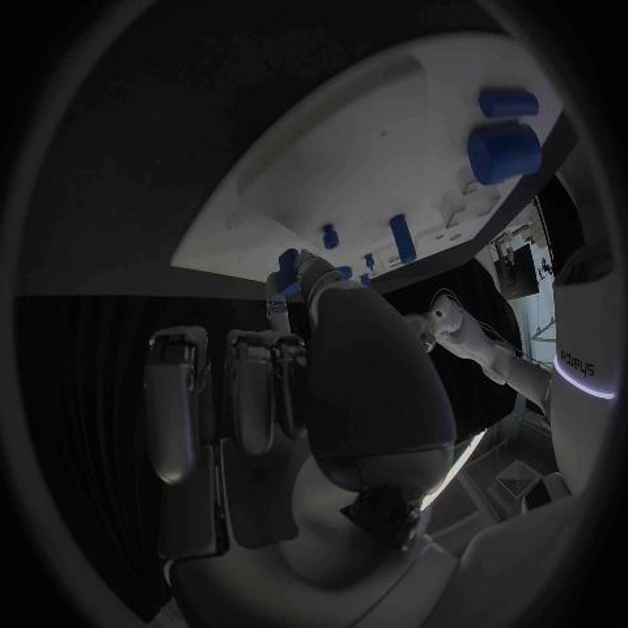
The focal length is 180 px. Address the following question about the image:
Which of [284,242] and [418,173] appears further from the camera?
[284,242]

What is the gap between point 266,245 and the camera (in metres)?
0.17

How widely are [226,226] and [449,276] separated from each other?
151.4cm

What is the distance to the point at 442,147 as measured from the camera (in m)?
0.09

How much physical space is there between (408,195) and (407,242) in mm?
36

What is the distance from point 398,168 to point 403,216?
2.46 inches

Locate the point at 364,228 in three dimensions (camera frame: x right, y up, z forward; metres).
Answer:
(0.053, 0.066, 0.158)

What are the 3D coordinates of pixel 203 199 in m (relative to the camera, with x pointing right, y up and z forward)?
(-0.075, 0.064, 0.101)

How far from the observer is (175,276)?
0.571 feet

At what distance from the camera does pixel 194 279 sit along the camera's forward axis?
197mm

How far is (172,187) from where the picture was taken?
81 mm

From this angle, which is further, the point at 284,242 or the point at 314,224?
the point at 284,242

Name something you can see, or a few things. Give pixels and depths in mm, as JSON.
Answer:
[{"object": "board", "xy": [366, 172], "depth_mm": 91}]

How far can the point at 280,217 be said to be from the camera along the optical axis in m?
0.12

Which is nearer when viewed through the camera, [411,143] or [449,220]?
[411,143]

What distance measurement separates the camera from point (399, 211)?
0.14 meters

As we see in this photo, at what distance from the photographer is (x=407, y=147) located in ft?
0.24

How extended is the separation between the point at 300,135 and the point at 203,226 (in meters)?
0.09
